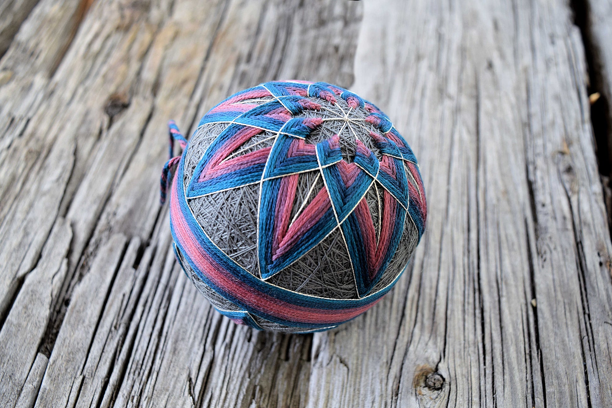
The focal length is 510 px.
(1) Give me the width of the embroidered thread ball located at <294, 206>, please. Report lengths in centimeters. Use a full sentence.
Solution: The embroidered thread ball located at <294, 206> is approximately 7.8 cm in width.
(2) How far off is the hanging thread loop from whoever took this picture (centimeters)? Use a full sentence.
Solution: The z-distance from the camera to the hanging thread loop is 18.2 cm.
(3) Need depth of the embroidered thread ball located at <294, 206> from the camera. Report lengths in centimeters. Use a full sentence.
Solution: In camera coordinates, the embroidered thread ball located at <294, 206> has a depth of 14.5 cm.
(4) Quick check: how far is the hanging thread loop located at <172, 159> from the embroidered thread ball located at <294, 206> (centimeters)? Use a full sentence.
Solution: The real-world distance between the hanging thread loop located at <172, 159> and the embroidered thread ball located at <294, 206> is approximately 6.0 cm.
